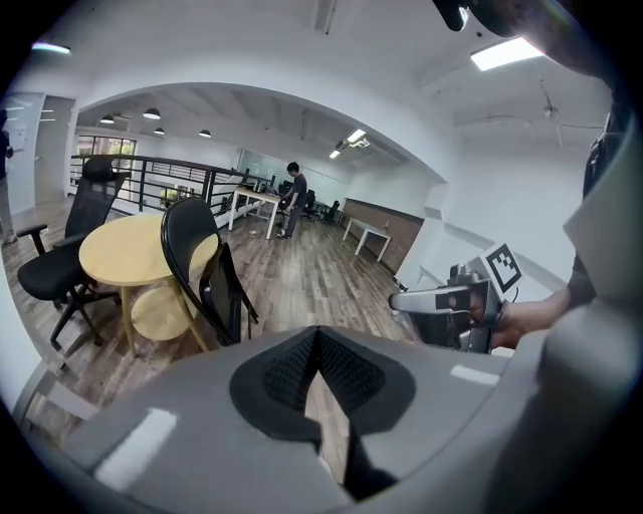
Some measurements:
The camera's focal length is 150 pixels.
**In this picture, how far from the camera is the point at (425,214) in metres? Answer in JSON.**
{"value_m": 2.58}

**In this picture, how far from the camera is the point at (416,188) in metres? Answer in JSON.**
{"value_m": 3.02}

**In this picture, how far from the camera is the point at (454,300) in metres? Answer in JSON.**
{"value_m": 0.14}

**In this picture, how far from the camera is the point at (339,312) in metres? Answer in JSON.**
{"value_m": 1.56}

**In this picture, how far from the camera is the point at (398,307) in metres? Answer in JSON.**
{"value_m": 0.18}

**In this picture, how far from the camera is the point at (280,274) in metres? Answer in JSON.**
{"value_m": 1.83}

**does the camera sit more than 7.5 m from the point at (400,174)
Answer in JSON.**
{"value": false}

